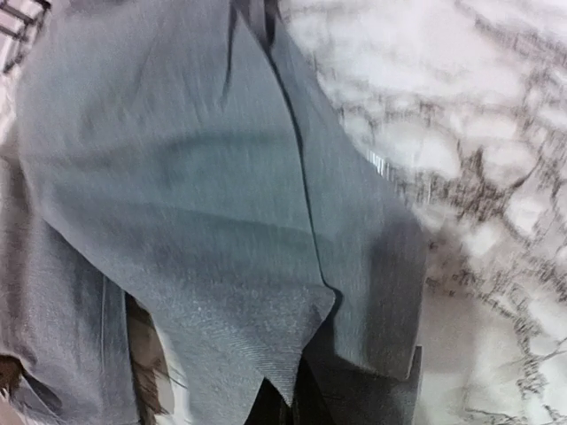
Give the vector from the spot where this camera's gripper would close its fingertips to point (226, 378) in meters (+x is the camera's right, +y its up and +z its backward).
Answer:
(-0.031, -0.032, -0.042)

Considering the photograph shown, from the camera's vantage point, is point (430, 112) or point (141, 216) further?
point (141, 216)

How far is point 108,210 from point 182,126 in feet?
0.200

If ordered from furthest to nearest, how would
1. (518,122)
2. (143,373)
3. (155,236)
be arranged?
(143,373) → (155,236) → (518,122)

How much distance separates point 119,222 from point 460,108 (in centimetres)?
17.4

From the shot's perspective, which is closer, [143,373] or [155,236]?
[155,236]

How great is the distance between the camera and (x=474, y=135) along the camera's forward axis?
110mm

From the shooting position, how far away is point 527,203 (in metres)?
0.101

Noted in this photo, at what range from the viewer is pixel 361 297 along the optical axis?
12.1cm

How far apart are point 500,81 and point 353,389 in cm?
15.5

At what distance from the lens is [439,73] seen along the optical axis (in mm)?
116

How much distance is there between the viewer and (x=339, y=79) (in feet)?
0.433

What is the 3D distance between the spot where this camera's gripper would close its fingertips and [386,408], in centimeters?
6.2

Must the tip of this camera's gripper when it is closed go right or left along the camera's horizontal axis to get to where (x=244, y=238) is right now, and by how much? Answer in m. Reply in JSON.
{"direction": "left", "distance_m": 0.019}

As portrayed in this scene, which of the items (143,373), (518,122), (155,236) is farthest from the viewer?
(143,373)

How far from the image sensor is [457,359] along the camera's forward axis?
107 mm

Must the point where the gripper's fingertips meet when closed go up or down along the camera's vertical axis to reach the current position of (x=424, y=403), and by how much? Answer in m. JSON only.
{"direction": "down", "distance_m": 0.036}

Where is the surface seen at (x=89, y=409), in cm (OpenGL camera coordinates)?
(-14.7, -14.9, -15.9)

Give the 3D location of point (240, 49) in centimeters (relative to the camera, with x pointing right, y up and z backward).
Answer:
(-2.1, 7.7, -12.9)

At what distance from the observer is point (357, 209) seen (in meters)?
0.124

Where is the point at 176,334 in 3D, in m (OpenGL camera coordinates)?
(-0.058, -0.066, -0.146)

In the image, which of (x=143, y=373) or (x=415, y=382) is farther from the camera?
(x=143, y=373)

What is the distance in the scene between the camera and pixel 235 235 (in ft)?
0.442

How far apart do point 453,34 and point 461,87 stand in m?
0.030

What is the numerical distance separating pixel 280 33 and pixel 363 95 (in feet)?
0.184

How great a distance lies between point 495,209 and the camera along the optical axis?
0.348 feet

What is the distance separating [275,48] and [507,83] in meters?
0.114
